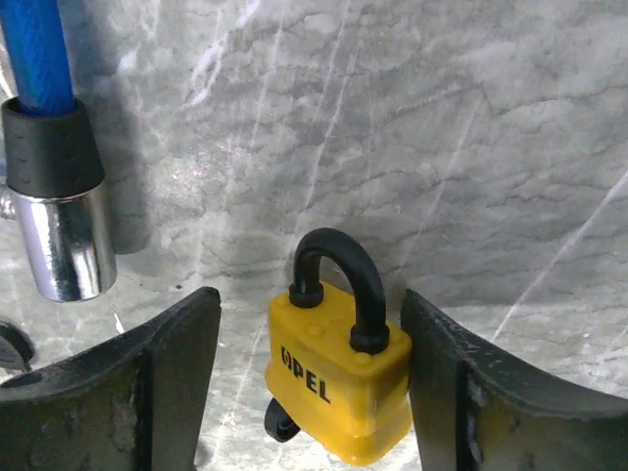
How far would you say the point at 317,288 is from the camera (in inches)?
5.47

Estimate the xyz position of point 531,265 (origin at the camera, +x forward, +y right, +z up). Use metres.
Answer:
(0.133, 0.065, -0.009)

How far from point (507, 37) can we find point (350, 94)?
3.8 cm

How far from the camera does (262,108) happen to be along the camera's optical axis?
4.86 inches

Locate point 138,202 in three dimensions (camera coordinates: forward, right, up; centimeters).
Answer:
(15.1, -5.7, 1.1)

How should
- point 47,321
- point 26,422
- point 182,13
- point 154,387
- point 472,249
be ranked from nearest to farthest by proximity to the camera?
point 26,422, point 154,387, point 182,13, point 472,249, point 47,321

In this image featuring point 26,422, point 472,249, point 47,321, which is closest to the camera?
point 26,422

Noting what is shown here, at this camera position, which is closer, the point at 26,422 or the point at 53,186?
the point at 26,422

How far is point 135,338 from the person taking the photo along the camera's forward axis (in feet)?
0.330

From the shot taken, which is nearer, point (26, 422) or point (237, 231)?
point (26, 422)

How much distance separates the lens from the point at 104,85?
0.129 meters

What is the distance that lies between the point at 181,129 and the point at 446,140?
0.242ft

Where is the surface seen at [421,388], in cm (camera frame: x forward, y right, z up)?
(11.1, 2.6, -3.7)

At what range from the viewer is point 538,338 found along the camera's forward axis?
0.486 ft

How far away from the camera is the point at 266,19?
0.111 m

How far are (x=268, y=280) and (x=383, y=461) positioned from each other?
112 mm

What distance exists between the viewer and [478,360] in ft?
0.283

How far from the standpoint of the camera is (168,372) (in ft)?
0.318

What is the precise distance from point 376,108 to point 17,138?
9.2 centimetres

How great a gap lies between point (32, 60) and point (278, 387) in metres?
0.112

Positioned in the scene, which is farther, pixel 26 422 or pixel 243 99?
pixel 243 99

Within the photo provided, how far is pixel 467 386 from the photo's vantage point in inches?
3.00

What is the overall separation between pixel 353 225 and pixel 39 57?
91mm
